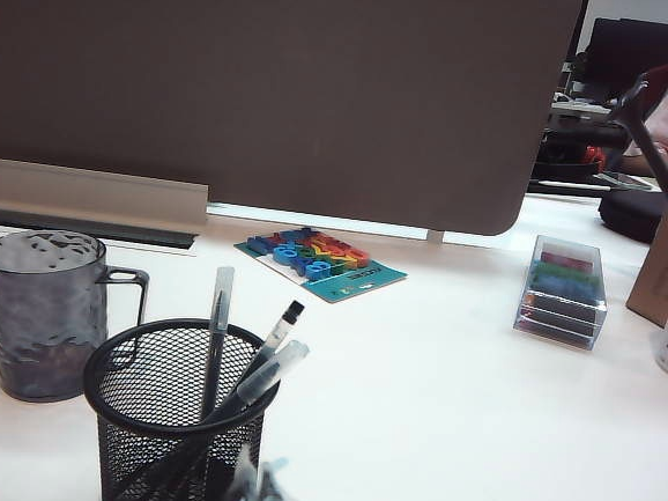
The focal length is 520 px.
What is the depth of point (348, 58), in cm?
64.6
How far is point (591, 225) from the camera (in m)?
0.934
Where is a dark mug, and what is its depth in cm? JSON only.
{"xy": [45, 277], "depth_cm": 32.1}
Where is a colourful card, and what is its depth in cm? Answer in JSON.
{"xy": [323, 264], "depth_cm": 60.2}
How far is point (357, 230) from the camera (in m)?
0.757
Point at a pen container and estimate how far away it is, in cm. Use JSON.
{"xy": [168, 464], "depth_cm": 22.4}
